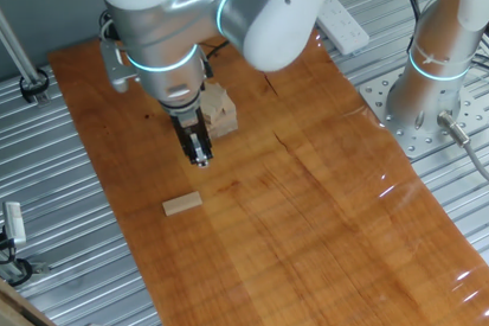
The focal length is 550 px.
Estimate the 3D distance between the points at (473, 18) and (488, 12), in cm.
3.1
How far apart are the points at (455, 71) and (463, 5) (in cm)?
17.4
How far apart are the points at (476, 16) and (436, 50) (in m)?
0.11
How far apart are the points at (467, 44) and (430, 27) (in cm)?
7.3
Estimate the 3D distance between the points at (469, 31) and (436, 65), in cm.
10.1
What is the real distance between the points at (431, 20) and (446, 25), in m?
0.04
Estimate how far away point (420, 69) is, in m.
1.08
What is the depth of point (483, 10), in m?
0.92
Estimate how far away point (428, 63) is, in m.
1.06
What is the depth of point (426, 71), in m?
1.07
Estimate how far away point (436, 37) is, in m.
1.00
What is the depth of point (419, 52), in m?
1.06
